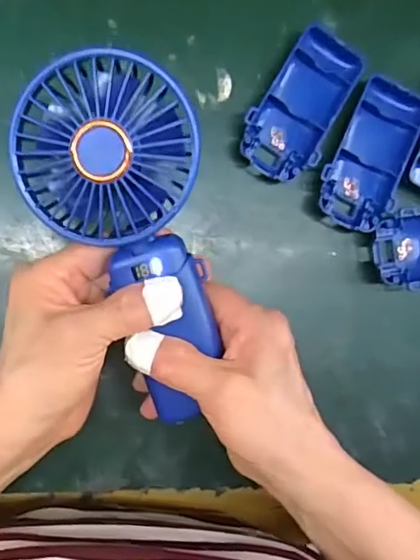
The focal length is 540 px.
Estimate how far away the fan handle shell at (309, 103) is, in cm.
33.6
